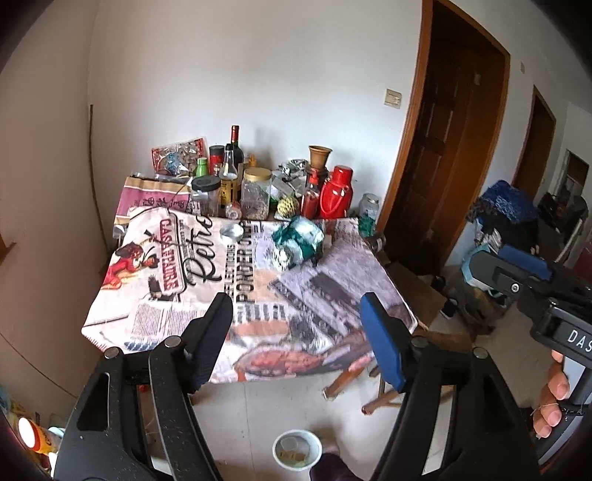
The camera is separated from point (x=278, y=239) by 54 centimetres.
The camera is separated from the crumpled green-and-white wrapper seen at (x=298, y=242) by 54 centimetres.
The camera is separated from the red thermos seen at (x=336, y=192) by 70 centimetres.
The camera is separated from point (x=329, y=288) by 52 centimetres.
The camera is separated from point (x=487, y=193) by 121 centimetres.
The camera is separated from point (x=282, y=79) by 73 centimetres.
